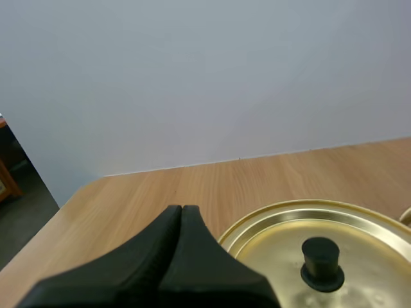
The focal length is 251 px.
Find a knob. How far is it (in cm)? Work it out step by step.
Pixel: (320, 262)
Opposite edges: (322, 237), (322, 292)
Span in pixels = 292 - 237 = 55 px
Physical span ≈ 3.6 cm
Distance from the camera = focal length · physical span / span in pixels = 251 · 3.6 / 55 = 16.4 cm
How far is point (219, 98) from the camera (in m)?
0.450
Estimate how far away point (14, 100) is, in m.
0.466
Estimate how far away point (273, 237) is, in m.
0.222
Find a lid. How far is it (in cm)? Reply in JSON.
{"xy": [283, 248], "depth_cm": 21.0}
